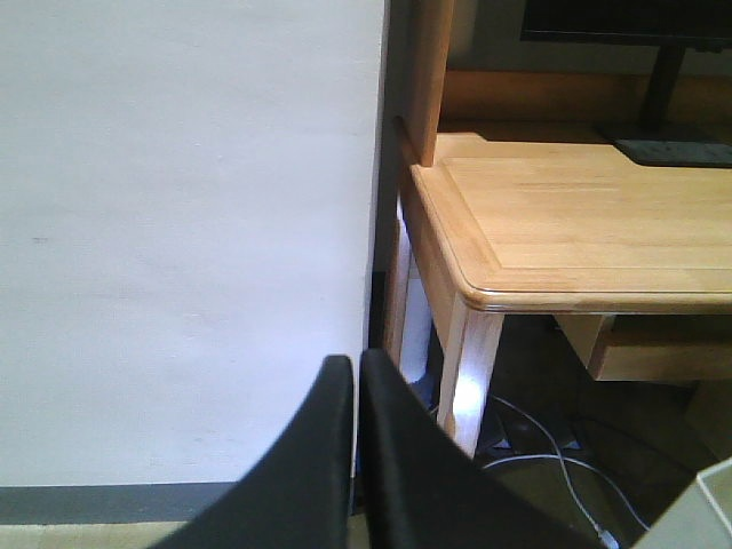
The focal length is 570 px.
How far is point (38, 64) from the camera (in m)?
0.651
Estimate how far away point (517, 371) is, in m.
1.508
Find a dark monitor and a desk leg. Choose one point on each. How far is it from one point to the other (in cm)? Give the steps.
Dark monitor: at (677, 25), depth ≈ 75.3 cm
Desk leg: at (474, 336), depth ≈ 55.5 cm
Difference in the image plane ≈ 49.1 cm
Depth difference = 75.3 - 55.5 = 19.8 cm
Distance = √(difference in the image plane² + depth difference²) = √(49.1² + 19.8²) = 52.9 cm
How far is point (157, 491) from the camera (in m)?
1.007
